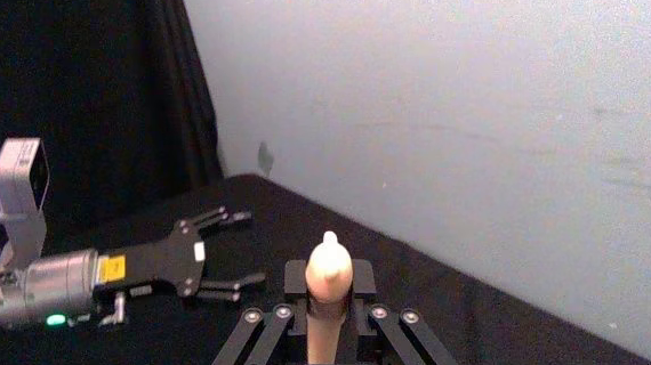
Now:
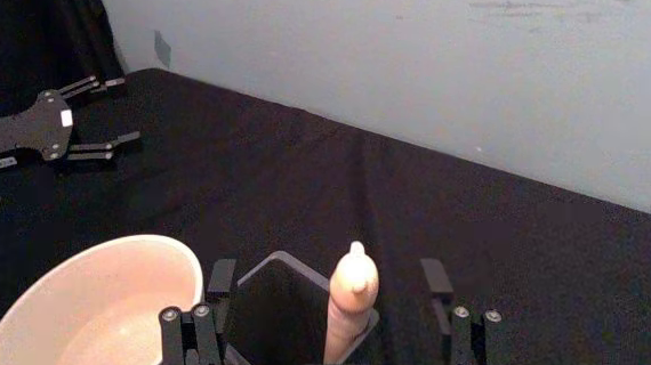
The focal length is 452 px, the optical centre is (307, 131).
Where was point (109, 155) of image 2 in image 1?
[236, 296]
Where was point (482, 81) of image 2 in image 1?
[620, 257]
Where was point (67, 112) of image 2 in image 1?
[200, 245]
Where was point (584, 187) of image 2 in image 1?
out of view
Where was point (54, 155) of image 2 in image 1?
[187, 291]
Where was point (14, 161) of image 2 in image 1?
[150, 290]
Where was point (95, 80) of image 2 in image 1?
[224, 212]
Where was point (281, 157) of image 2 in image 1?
[388, 299]
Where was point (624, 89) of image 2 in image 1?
out of view
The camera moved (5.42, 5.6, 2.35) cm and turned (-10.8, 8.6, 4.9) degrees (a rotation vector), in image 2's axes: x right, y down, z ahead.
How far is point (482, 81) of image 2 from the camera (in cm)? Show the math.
In image 1: (620, 257)
Lens distortion: small
With the camera's turn undone = (620, 257) rotated by (10.8, -8.6, -4.9) degrees = (527, 141)
Shift in y = 141 - 81 = 60 px
Pixels from centre = 141 - 131 = 10 px
Depth = (focal length × move down - pixels from centre × move ahead) / shift = (452 × 5.6 - 10 × 2.35) / 60 = (2531.2 - 23.5) / 60 = 2507.7 / 60 = 41.8 cm
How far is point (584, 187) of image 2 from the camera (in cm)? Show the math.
In image 1: out of view, so can't triangulate
Estimated depth ≈ 38.8 cm
